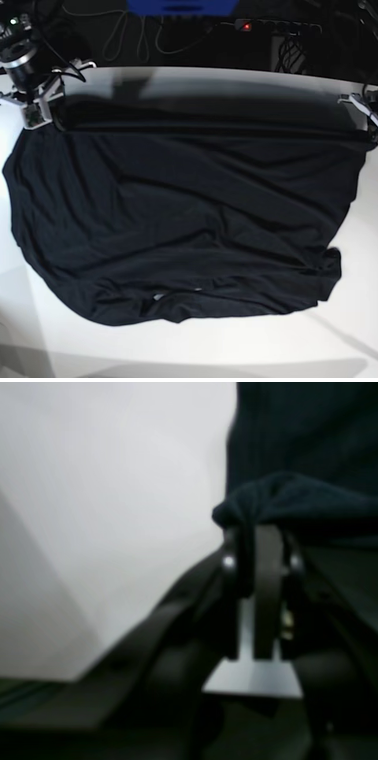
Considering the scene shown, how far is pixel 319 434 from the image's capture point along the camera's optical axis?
0.538ft

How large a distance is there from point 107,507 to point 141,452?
4.3 cm

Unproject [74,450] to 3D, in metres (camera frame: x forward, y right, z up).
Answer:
(0.240, -0.077, 0.084)

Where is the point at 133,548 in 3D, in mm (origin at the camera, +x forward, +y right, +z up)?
(221, -35, 15)

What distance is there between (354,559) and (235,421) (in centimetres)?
10.9

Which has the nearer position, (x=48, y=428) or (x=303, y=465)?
(x=303, y=465)

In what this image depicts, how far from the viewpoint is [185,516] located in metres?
0.206

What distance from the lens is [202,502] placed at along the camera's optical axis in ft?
0.660

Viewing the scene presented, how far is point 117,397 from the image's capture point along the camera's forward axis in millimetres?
226

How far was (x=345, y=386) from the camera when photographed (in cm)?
16.0

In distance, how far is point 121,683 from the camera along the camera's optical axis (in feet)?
0.198

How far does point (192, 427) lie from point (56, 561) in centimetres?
13.2

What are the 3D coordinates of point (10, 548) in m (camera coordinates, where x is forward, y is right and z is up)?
(0.263, -0.127, 0.017)

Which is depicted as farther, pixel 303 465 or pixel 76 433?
pixel 76 433

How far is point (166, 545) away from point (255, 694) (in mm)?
106

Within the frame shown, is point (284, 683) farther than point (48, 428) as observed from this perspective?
No

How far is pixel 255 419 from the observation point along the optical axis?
18.3 centimetres

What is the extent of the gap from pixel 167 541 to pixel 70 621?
90mm

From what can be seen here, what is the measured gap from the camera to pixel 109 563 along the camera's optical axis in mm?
228

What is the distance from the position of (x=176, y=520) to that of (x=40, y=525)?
4.12 inches

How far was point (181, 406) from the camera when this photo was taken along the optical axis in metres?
0.207
